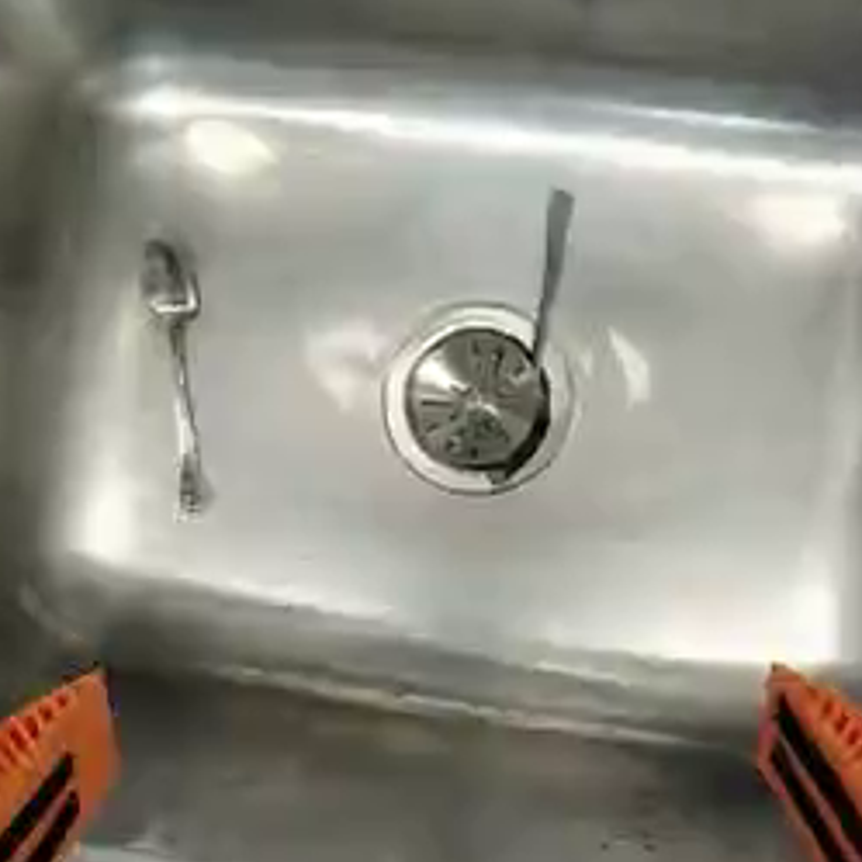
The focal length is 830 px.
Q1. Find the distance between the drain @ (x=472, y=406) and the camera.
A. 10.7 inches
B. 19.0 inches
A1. B

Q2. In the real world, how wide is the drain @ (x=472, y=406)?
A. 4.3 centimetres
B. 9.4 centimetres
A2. B

